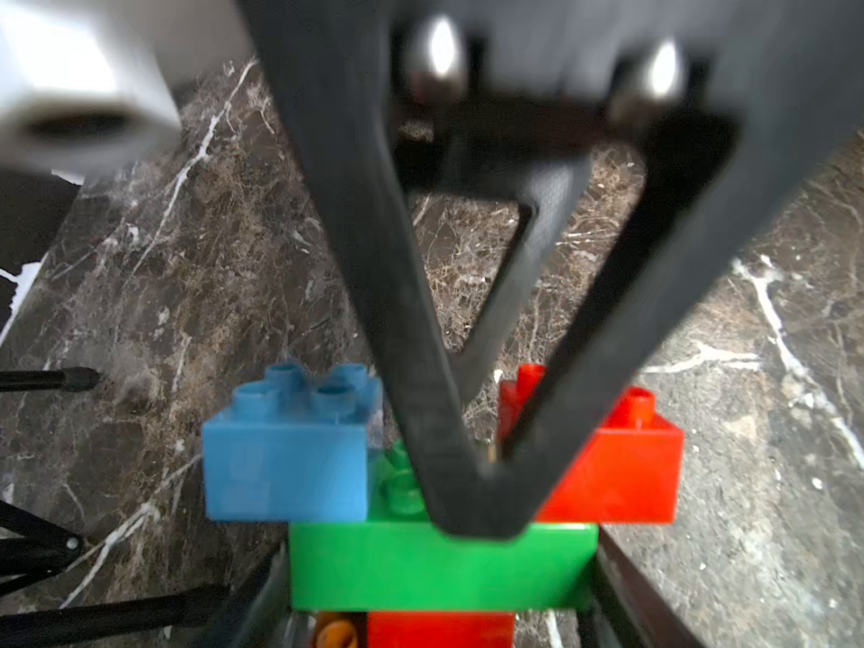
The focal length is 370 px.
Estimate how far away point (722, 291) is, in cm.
23.1
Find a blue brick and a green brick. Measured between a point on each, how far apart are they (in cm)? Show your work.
Blue brick: at (285, 446), depth ≈ 7.2 cm
Green brick: at (389, 562), depth ≈ 7.6 cm
Gap in the image plane ≈ 3.0 cm
Depth gap = 7.6 - 7.2 = 0.4 cm
Distance = √(gap in the image plane² + depth gap²) = √(3.0² + 0.4²) = 3.0 cm
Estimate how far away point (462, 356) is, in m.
0.114
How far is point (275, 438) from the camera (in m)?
0.072
